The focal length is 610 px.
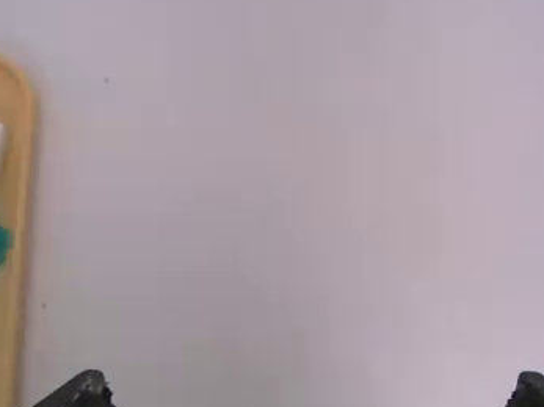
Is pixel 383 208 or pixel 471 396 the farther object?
pixel 383 208

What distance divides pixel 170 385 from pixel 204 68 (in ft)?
0.506

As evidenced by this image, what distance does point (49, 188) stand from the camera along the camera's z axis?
29.7 cm

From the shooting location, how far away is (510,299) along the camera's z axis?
273mm

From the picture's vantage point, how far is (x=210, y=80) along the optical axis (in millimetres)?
310

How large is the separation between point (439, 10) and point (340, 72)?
2.57 inches

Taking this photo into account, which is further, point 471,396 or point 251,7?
point 251,7

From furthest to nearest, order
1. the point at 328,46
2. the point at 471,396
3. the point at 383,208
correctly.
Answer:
the point at 328,46, the point at 383,208, the point at 471,396

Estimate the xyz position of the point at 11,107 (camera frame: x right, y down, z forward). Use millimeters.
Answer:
(-128, -48, 306)

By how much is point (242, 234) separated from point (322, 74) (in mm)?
91

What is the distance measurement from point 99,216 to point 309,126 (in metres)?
0.109

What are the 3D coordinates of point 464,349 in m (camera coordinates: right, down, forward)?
(0.085, 0.065, 0.268)

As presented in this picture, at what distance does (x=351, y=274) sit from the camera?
279mm

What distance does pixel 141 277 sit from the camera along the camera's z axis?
0.283 metres

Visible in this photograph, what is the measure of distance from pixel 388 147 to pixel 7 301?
7.47 inches

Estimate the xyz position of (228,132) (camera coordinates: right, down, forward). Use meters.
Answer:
(-0.021, -0.035, 0.302)

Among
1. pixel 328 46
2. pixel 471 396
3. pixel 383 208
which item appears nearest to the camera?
pixel 471 396

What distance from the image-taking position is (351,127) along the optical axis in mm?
300

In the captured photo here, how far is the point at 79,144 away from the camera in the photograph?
0.303 m

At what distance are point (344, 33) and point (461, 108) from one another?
72mm

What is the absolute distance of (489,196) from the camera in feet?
0.941

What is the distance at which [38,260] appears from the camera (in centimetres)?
28.8

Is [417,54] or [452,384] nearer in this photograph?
[452,384]
